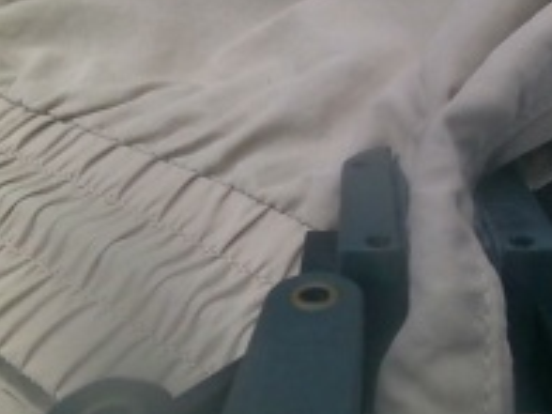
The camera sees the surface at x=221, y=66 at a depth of 19 cm.
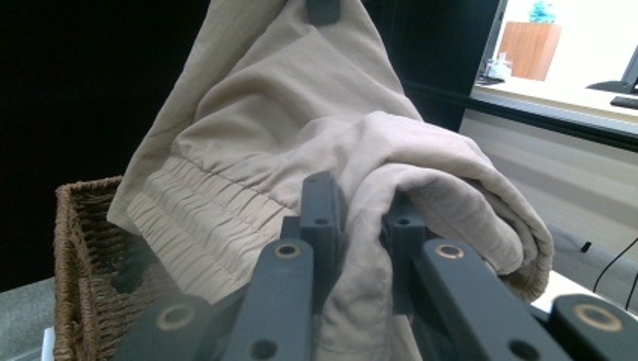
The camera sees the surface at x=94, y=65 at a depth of 85 cm.
